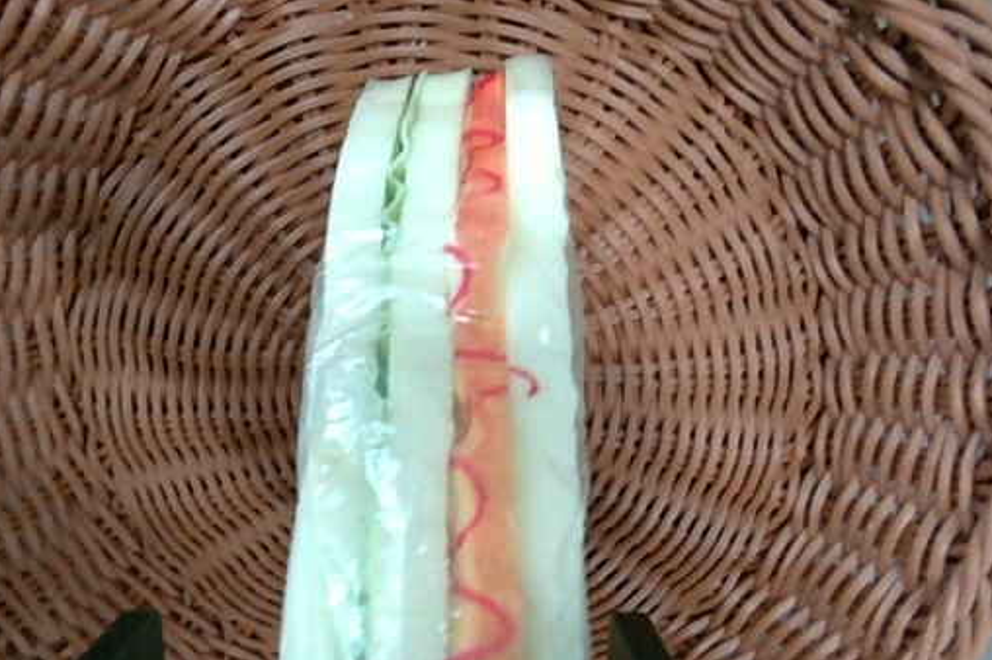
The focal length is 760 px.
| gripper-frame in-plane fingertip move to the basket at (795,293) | right: 0.109 m, then up: 0.068 m |
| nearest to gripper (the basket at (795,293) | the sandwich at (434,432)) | the sandwich |
